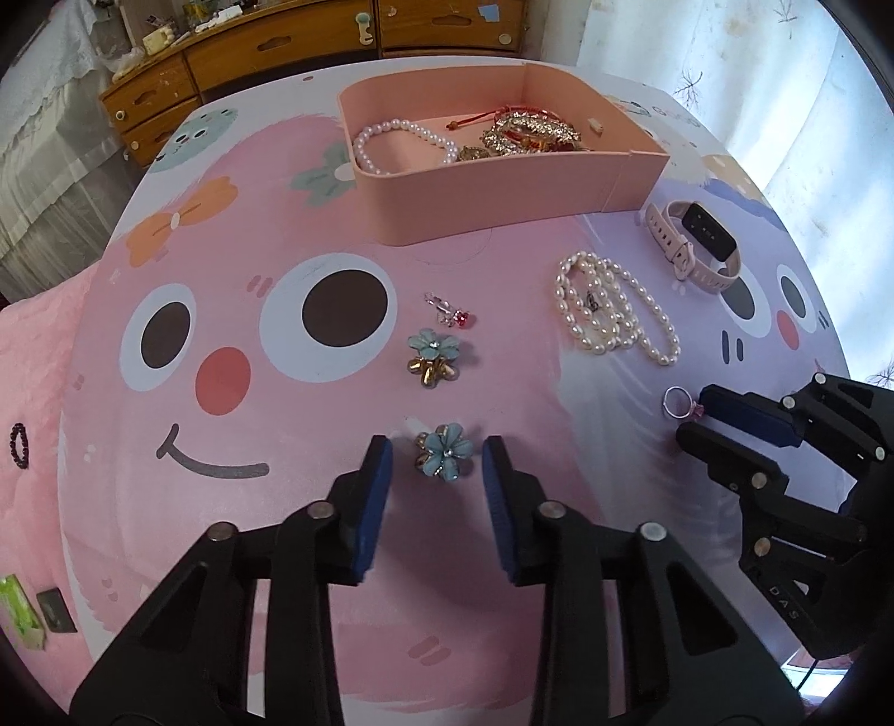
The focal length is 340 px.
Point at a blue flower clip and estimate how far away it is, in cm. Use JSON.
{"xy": [445, 449], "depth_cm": 12.5}
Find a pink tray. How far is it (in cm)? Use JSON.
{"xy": [503, 178], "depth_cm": 14.4}
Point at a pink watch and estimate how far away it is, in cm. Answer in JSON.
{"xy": [698, 244], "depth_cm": 18.0}
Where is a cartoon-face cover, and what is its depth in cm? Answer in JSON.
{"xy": [223, 362], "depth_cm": 14.4}
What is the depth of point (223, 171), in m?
0.206
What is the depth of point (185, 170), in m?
0.214
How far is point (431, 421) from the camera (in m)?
0.135
